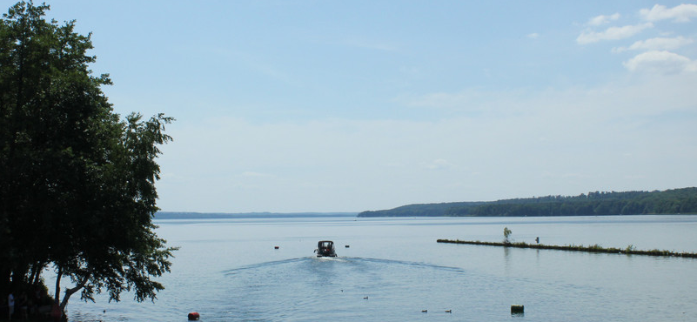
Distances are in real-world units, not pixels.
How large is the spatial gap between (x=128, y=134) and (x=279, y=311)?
1794 centimetres

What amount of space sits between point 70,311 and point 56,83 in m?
20.9

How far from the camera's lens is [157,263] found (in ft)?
127

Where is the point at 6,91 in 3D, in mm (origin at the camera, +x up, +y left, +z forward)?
(3521, 17440, 34171)

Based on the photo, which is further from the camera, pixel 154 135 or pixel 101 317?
pixel 101 317

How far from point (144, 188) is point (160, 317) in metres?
13.8

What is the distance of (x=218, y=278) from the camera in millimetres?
70000

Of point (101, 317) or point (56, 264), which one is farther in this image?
point (101, 317)

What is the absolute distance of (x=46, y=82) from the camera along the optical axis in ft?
113

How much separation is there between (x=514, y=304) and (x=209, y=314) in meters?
21.7

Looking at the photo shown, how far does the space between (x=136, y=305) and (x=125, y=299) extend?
12.0ft

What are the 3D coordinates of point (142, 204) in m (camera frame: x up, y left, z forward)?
(-2.32, 10.85, 35.22)

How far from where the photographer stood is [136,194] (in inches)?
1384

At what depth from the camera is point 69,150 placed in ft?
108

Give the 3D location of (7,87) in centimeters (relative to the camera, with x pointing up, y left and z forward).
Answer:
(373, 1735, 3408)

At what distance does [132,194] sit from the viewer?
3491 centimetres

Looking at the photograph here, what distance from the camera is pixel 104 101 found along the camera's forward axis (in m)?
36.6

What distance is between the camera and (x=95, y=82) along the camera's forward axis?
3673 centimetres

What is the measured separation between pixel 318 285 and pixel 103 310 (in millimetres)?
20180

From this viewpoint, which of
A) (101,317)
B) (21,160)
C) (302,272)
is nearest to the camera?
(21,160)

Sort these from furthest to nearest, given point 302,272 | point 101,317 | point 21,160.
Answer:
point 302,272, point 101,317, point 21,160

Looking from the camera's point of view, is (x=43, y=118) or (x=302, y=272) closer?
(x=43, y=118)

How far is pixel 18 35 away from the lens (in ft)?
113
